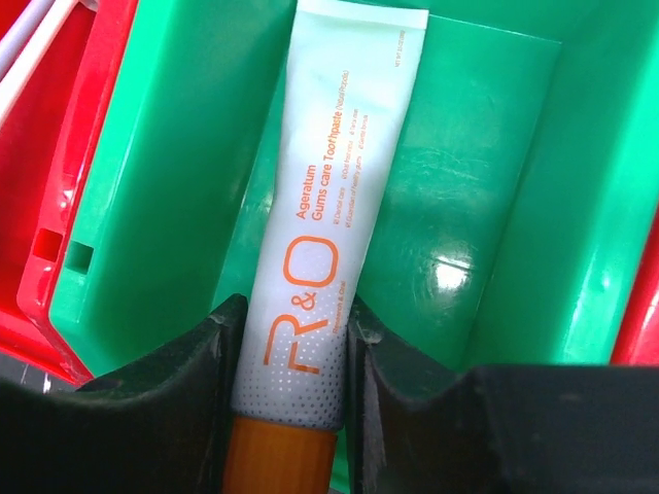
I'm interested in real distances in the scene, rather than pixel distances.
spatial distance the spot at 487,312 to the spot at 95,383 - 0.119 m
the spot at 640,42 depth value - 0.094 m
closer: the spot at 494,390 or the spot at 281,364 - the spot at 494,390
the spot at 204,111 depth from viewpoint - 0.127 m
Euclidean distance the spot at 281,364 to the spot at 494,390 - 0.083 m
the spot at 487,312 distance from viewpoint - 0.149 m
the spot at 302,256 z distance from camera - 0.121 m
measured depth of the spot at 95,383 - 0.073 m
